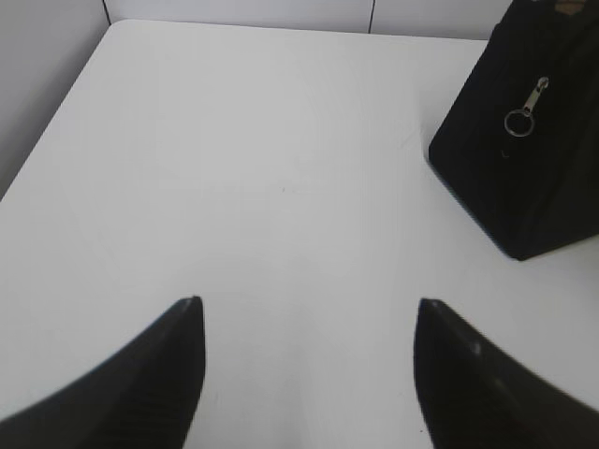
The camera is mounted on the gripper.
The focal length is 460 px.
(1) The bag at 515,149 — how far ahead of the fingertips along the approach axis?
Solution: Around 29.7 centimetres.
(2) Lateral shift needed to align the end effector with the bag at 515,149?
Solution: Right: 18.4 centimetres.
